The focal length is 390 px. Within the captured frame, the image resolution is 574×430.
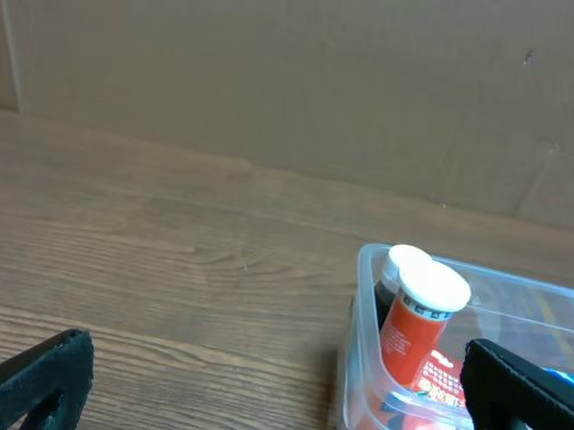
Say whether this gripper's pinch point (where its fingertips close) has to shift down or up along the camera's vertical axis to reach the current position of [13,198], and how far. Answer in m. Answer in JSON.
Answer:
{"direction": "up", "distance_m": 0.051}

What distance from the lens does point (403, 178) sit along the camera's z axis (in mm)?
611

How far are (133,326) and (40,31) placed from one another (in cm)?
46.7

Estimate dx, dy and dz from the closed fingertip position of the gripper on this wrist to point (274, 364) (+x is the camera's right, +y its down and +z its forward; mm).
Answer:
(-6, 80, 199)

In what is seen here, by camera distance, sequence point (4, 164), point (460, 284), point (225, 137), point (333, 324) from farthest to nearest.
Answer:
1. point (225, 137)
2. point (4, 164)
3. point (333, 324)
4. point (460, 284)

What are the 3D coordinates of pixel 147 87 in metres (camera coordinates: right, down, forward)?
(-0.202, -0.184, 0.556)

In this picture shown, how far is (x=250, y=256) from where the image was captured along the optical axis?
404mm

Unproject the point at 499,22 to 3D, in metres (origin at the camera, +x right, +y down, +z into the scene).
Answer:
(0.271, -0.247, 0.500)

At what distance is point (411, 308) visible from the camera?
18.4 centimetres

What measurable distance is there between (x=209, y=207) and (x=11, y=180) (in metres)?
0.224

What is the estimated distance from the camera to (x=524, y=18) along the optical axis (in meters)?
0.497

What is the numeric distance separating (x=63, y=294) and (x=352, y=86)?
1.429 feet

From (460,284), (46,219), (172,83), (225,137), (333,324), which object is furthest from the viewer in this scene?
(225,137)

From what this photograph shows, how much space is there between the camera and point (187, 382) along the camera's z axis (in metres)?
0.265

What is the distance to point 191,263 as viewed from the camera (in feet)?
1.230

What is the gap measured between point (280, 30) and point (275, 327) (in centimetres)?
38.7

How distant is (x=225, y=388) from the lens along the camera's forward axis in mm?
269

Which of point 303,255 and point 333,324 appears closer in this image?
point 333,324

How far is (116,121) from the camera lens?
58.4cm

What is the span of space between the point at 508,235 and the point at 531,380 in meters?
0.576

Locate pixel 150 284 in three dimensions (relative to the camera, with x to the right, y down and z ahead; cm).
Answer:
(-12.0, 6.1, 33.7)

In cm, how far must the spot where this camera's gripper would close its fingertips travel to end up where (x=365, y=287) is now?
15.4

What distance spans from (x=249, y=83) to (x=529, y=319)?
0.436 meters

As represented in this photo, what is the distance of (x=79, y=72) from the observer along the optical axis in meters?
0.550

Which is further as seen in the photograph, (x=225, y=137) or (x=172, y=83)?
(x=225, y=137)

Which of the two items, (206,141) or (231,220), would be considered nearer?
(231,220)

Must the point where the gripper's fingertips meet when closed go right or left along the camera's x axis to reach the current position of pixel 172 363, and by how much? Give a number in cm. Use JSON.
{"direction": "left", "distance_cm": 7.9}
